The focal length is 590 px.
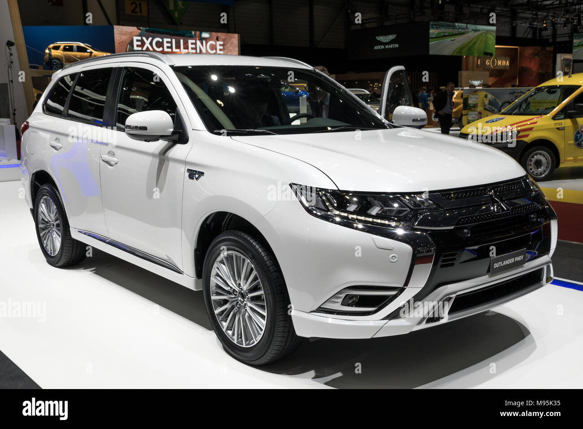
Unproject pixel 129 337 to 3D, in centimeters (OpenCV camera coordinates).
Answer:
(-101, 77, 368)

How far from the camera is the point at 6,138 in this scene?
11.5m

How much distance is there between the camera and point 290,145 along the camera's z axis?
3.12 meters

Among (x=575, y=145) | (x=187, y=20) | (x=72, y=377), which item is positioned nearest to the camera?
(x=72, y=377)

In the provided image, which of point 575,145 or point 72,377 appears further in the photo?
point 575,145

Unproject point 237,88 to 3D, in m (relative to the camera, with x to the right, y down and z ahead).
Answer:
(-0.34, -0.80, 3.75)

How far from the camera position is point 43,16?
2275 centimetres

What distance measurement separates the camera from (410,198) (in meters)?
2.73

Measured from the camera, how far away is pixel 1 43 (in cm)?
1177

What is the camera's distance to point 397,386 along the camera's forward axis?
301 cm

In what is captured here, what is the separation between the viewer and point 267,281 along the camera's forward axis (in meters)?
2.91

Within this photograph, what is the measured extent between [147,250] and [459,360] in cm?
202

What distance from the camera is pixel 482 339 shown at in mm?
3545

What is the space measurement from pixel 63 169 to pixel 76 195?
0.26 metres

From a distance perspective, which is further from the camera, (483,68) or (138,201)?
(483,68)

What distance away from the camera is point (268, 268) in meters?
2.89

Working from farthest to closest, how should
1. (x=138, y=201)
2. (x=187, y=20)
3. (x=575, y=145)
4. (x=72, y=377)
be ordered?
(x=187, y=20) → (x=575, y=145) → (x=138, y=201) → (x=72, y=377)

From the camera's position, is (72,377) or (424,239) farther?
(72,377)

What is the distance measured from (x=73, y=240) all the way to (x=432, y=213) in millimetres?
3360

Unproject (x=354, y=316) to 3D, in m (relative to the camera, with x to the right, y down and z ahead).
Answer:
(0.29, 0.47, 2.72)

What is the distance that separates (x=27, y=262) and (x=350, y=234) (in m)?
3.87
